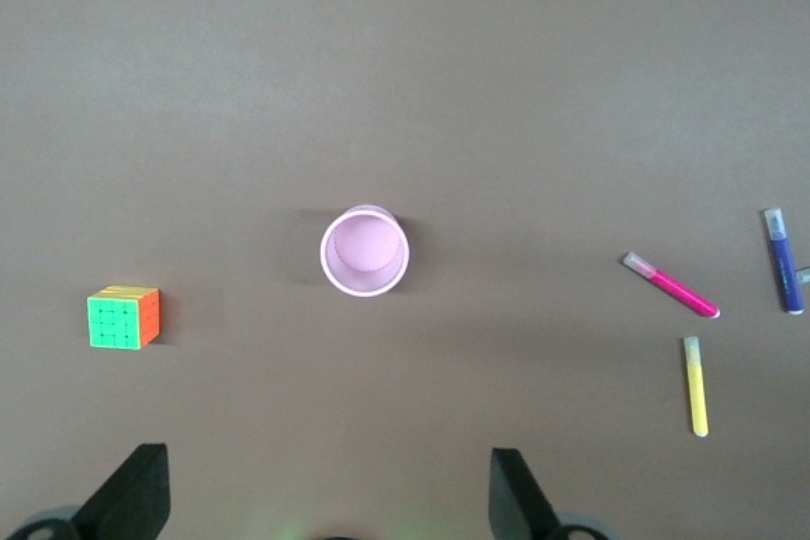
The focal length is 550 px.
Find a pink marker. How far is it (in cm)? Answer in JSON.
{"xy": [658, 277], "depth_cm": 64.0}
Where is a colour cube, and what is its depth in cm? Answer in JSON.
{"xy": [124, 312], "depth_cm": 62.3}
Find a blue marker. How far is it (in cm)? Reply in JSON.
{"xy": [783, 248], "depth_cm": 62.8}
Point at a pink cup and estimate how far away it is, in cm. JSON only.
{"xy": [364, 249], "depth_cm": 64.4}
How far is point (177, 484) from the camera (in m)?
0.735
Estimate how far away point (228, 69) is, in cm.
61.7
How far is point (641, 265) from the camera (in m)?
0.639
